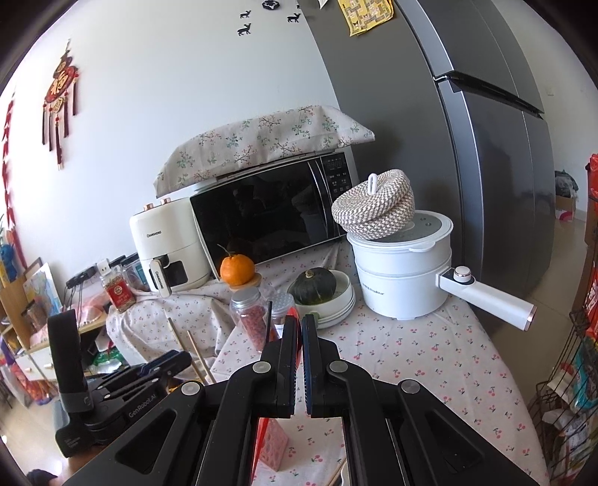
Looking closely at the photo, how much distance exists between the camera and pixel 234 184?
0.553 meters

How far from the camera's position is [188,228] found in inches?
25.71

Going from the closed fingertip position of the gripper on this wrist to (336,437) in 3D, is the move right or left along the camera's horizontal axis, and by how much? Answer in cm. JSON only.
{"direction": "right", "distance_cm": 5.1}

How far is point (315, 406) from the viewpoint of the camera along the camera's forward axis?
0.066 m

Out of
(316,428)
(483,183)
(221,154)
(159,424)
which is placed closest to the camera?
(159,424)

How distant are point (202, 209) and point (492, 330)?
98.8cm

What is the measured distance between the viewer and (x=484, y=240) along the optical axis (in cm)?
41.3

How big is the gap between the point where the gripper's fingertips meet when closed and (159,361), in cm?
18.5

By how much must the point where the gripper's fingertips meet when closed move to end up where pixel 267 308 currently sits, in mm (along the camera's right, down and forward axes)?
(-67, 51, 311)

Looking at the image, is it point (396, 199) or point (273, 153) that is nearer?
point (396, 199)

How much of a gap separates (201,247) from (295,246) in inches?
12.42

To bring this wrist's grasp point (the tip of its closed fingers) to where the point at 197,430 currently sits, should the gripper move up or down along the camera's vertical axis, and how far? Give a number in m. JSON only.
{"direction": "down", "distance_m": 0.017}

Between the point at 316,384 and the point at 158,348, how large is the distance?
0.777m

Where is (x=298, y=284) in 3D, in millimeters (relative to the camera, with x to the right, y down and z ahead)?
(-6, 48, 521)

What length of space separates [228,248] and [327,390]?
1.901 feet

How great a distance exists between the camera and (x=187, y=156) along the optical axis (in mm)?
478

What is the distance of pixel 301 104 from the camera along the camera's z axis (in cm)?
79.4

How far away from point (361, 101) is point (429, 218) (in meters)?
0.517

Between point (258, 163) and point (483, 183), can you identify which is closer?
point (483, 183)

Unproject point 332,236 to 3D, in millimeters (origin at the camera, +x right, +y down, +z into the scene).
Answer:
(90, -76, 660)

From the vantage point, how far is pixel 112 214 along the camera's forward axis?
0.746 metres

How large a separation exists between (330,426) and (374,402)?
0.998 ft

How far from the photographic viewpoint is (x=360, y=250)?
1.436 feet

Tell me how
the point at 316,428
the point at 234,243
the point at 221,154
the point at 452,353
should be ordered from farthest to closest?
the point at 234,243 → the point at 221,154 → the point at 452,353 → the point at 316,428

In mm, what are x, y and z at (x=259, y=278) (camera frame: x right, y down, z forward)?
(-99, 36, 544)

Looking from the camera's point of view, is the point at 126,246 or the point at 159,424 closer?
the point at 159,424

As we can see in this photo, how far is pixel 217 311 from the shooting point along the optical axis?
0.648 metres
